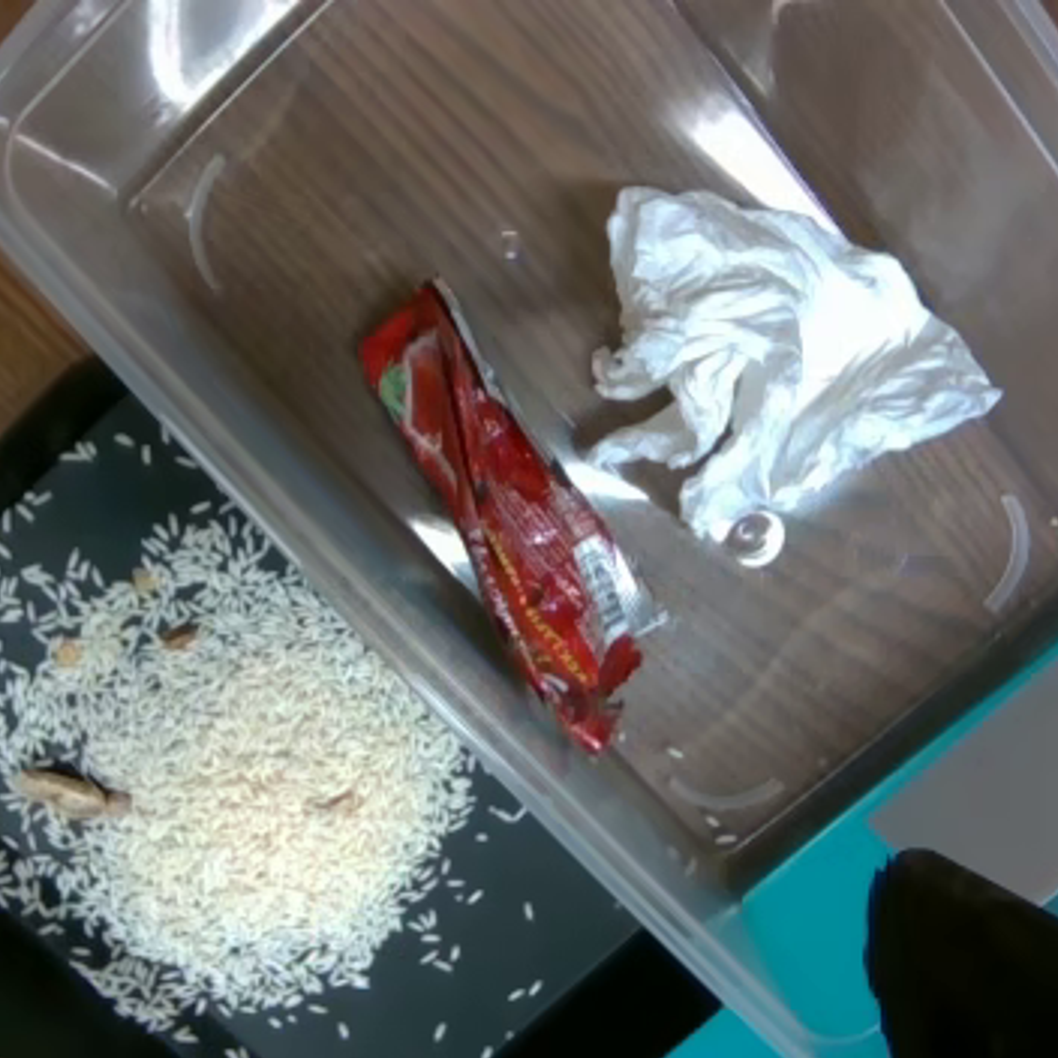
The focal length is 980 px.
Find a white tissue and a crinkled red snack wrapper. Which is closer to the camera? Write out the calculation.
White tissue: at (798, 347), depth ~ 24.6 cm
Crinkled red snack wrapper: at (563, 596), depth ~ 29.0 cm
Depths: 24.6 < 29.0
Answer: white tissue
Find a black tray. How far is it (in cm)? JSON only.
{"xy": [623, 1002], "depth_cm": 33.4}
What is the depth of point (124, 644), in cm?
30.8
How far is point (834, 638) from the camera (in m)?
0.325
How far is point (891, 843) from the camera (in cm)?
29.8
